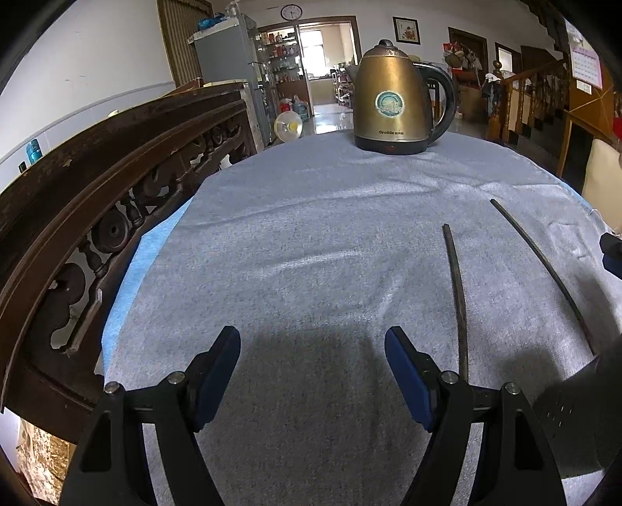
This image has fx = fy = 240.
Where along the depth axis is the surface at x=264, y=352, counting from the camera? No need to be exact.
Around 16 cm
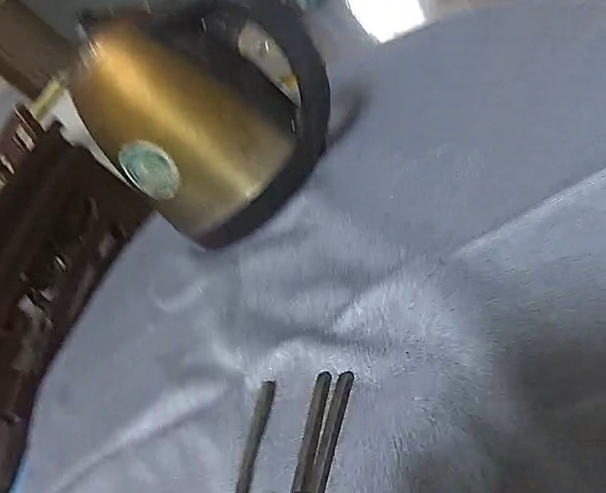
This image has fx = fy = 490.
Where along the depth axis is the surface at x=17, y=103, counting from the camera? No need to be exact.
Around 208 cm
